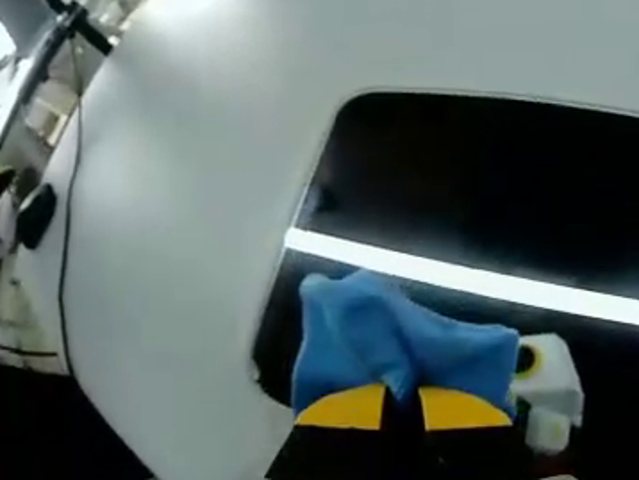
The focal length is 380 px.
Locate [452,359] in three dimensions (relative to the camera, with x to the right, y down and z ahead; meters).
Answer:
(0.039, 0.037, 0.104)

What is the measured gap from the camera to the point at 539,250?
122 millimetres

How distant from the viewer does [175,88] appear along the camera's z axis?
31.3cm

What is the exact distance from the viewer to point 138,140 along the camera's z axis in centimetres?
31.5

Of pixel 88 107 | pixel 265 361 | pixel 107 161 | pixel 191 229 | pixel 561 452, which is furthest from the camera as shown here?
pixel 88 107

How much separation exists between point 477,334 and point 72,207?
16.54 inches

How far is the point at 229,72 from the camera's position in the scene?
273mm

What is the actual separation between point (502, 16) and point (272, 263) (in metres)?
0.187

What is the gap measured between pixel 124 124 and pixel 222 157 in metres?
0.197

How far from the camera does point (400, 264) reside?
149 mm

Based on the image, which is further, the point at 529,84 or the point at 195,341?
the point at 195,341

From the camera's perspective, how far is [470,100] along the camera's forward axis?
0.513 ft

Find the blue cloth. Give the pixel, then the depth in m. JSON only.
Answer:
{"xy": [382, 338], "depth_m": 0.113}

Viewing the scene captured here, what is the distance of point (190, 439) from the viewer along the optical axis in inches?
7.17

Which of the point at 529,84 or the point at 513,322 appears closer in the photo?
the point at 513,322

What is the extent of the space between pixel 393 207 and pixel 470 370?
0.259 feet

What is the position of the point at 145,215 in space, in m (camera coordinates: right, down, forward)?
(-0.133, -0.017, 0.264)

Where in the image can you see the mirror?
[559, 209]

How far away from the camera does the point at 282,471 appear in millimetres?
69
